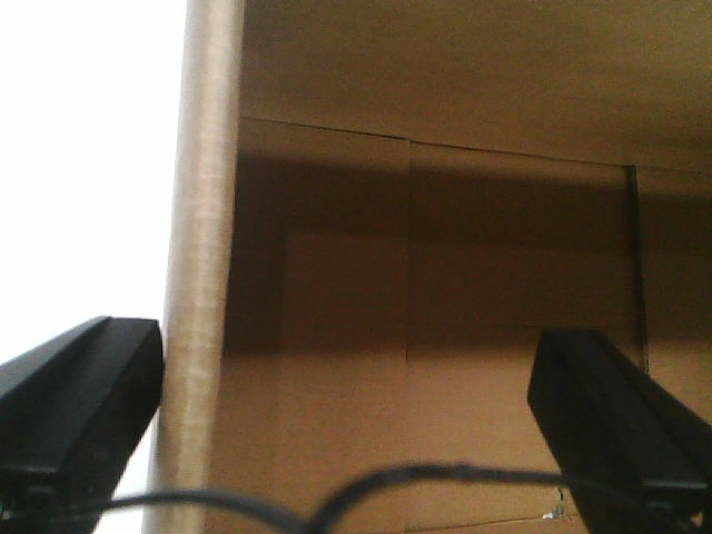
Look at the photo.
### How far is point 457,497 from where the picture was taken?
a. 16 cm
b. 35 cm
b.

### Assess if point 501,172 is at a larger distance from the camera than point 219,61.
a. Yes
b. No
a.

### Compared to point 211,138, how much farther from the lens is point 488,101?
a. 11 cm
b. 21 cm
b.

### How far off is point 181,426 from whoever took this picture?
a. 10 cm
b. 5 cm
a.

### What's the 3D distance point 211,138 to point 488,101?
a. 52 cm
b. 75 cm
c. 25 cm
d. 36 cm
c.

